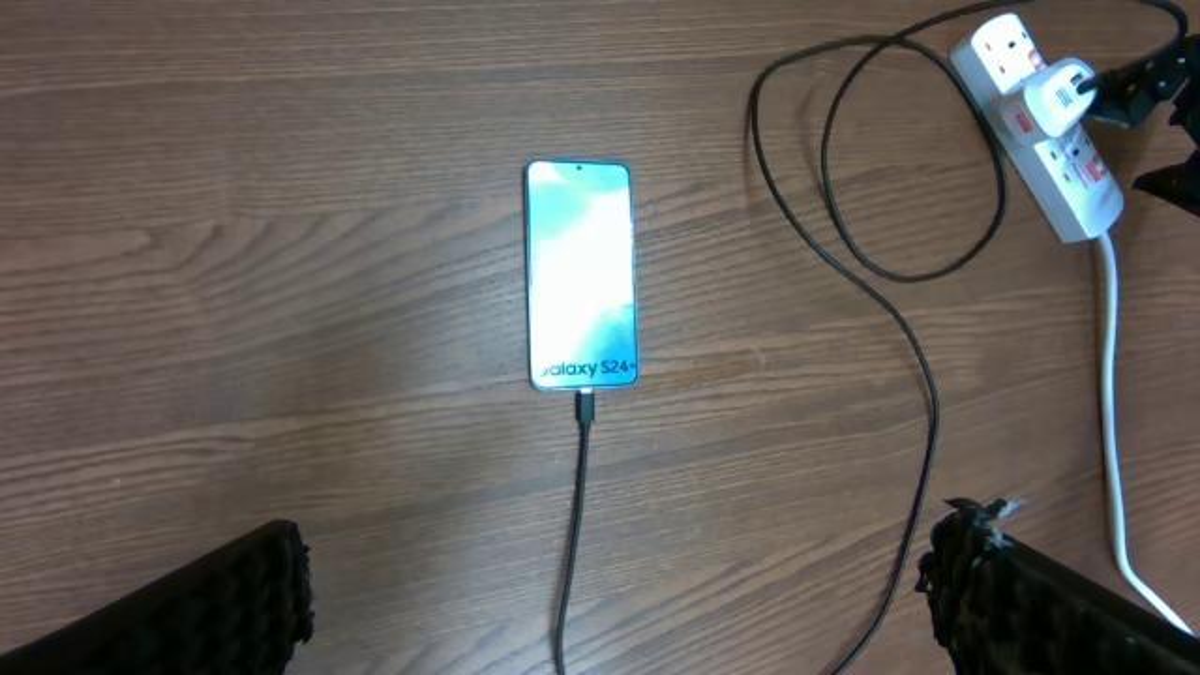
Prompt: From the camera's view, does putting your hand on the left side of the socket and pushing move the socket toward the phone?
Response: No

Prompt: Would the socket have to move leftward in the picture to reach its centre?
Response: Yes

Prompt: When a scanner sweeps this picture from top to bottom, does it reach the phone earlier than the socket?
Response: No

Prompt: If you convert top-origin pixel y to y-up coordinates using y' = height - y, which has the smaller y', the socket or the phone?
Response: The phone

